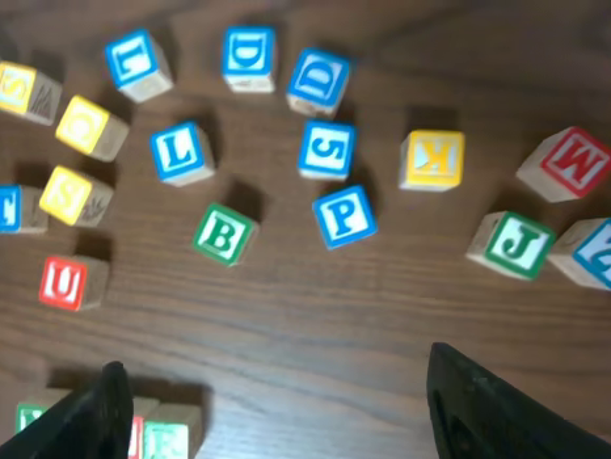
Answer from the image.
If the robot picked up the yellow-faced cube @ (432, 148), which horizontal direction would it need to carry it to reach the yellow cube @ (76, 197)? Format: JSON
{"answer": "left"}
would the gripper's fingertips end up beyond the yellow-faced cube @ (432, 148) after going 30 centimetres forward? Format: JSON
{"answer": true}
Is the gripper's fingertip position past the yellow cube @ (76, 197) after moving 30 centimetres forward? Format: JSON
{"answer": true}
